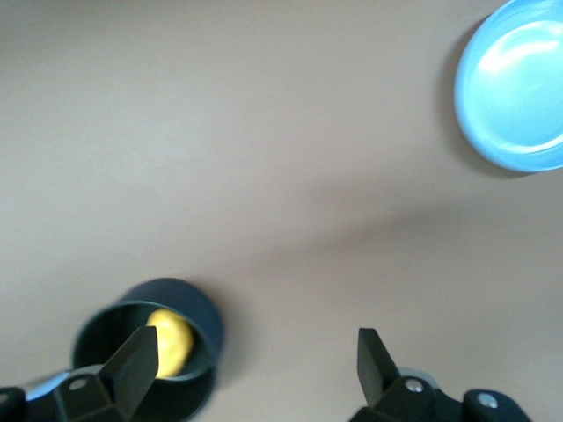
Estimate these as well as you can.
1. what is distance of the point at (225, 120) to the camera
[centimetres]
Approximately 42.3 centimetres.
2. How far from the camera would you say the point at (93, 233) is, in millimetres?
I'd estimate 453 millimetres.
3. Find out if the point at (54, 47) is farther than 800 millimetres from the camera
No
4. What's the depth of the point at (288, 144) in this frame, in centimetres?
42.6 centimetres or so.
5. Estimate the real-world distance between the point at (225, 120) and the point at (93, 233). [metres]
0.233 metres
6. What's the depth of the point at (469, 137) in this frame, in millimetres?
About 402 millimetres.
